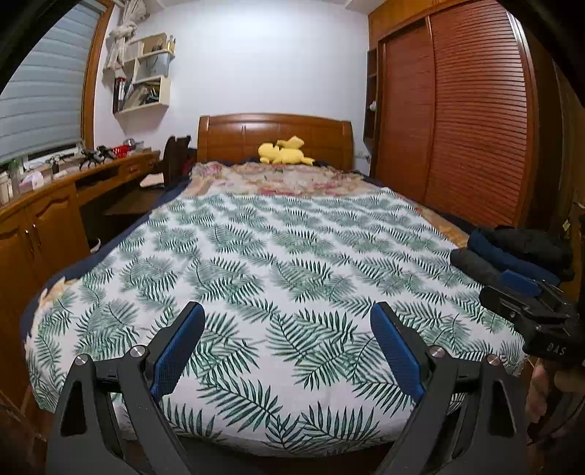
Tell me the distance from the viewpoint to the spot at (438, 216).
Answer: It's about 0.816 m away.
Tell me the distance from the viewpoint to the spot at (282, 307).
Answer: It's about 0.393 m away.
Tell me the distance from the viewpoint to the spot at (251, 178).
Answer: It's about 1.404 m away.
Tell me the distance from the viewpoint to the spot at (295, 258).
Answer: It's about 0.561 m away.
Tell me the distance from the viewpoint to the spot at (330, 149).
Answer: It's about 1.880 m away.
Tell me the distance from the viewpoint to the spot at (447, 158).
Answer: It's about 0.891 m away.
